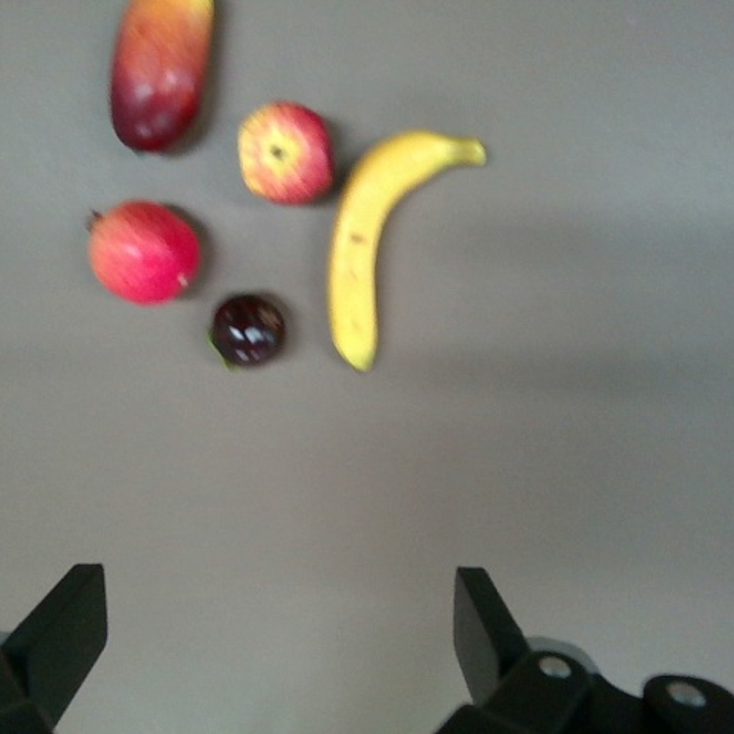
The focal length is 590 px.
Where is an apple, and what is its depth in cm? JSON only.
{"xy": [283, 141], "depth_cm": 39.8}
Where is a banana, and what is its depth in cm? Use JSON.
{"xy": [401, 161], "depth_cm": 42.1}
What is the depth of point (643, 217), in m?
0.45
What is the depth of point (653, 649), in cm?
55.1
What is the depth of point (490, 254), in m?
0.47
